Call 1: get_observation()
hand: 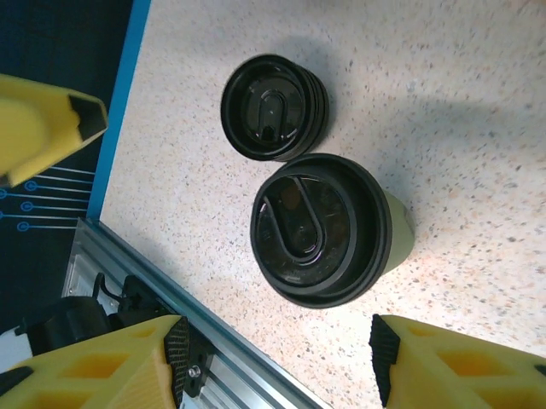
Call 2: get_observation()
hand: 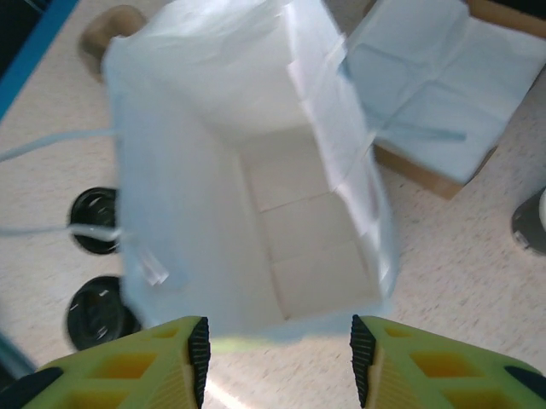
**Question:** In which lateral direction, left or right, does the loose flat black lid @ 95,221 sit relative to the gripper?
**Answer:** Left.

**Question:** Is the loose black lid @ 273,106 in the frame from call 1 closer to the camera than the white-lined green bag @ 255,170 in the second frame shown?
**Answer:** Yep.

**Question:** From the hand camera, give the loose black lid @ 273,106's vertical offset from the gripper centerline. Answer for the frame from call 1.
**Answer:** 2.1 cm up.

